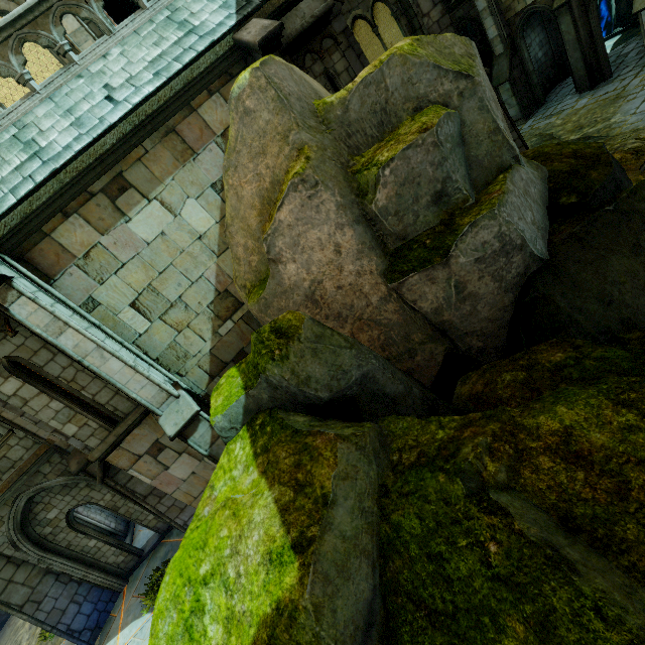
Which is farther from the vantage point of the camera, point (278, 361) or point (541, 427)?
point (278, 361)

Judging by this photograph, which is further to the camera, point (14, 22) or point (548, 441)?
point (14, 22)

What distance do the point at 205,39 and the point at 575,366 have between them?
8738mm

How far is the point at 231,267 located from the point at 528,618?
7.51 meters

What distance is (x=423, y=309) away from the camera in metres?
5.21

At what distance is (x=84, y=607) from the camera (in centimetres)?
958

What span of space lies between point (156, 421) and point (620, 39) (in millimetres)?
36938

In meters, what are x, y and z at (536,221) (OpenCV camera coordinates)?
(3.45, -1.63, 5.20)

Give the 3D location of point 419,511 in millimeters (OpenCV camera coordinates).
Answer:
(817, 1587, 2709)

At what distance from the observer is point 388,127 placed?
5395 mm

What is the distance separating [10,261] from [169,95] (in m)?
4.38

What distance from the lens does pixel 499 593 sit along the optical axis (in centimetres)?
203

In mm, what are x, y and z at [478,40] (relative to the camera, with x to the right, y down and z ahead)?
(8329, -15067, 17250)

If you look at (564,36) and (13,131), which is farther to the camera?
(564,36)

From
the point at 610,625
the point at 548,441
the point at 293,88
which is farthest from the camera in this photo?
the point at 293,88

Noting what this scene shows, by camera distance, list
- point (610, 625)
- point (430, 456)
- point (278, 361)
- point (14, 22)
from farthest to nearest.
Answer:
point (14, 22) > point (278, 361) > point (430, 456) > point (610, 625)

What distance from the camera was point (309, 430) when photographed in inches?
144

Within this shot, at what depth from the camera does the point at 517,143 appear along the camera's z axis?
12383 mm

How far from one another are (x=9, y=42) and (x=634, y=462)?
36.6 feet

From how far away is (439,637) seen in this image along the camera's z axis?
2.10 metres

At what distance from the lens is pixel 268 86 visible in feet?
16.9

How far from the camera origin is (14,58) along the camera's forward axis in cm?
633

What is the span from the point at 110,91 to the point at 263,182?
3998 mm
